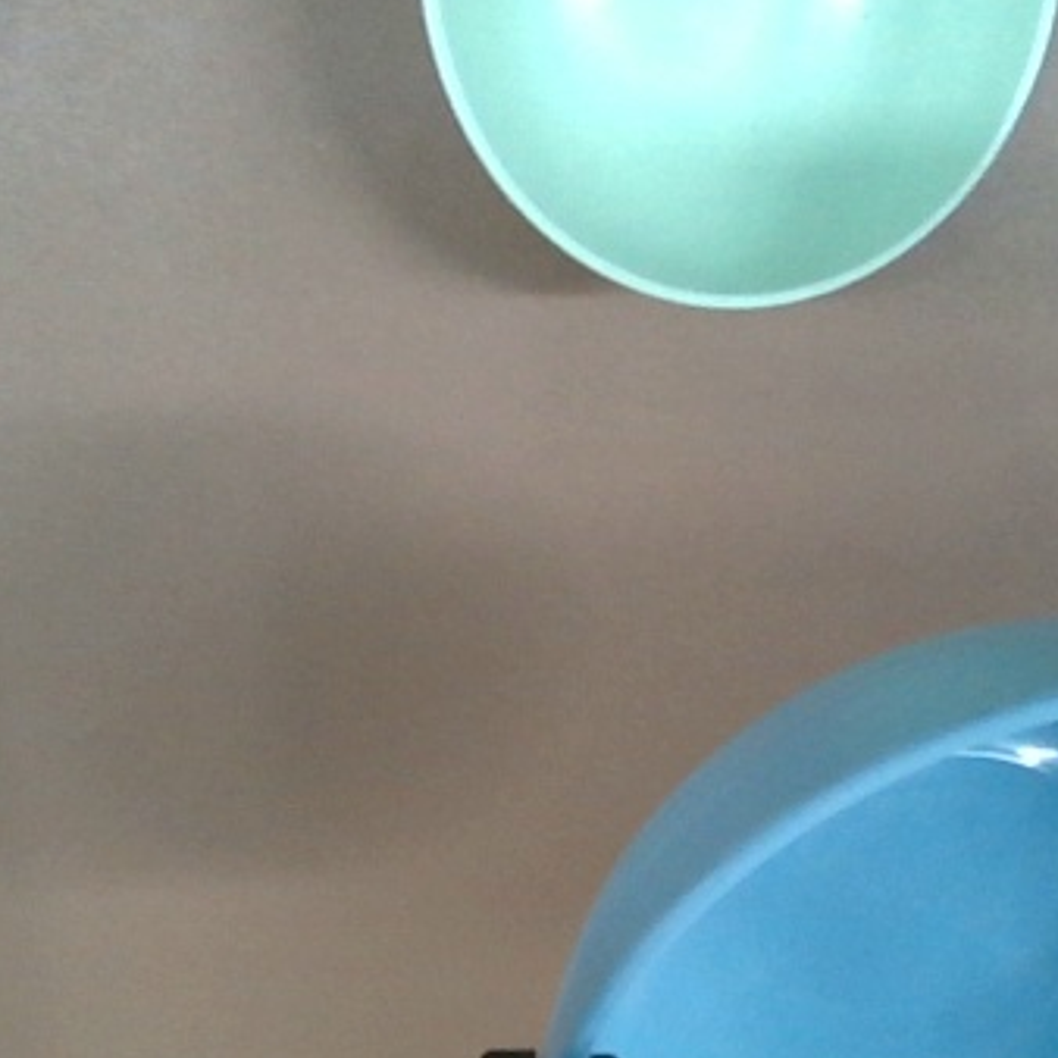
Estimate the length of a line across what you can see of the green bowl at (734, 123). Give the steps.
True span ≈ 12.0 cm
Opposite edges: (464, 125), (1009, 125)
Span in the image = 1009 − 464 = 545 px
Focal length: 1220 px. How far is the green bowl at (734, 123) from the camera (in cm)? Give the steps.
Depth = focal length × true span / span in the image = 1220 × 12.0 / 545 = 26.9 cm
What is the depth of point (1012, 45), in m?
0.266
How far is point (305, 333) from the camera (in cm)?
31.6
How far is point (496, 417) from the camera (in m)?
0.334
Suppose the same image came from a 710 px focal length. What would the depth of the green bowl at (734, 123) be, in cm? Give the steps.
Depth = focal length × true span / span in the image = 710 × 12.0 / 545 = 15.6 cm
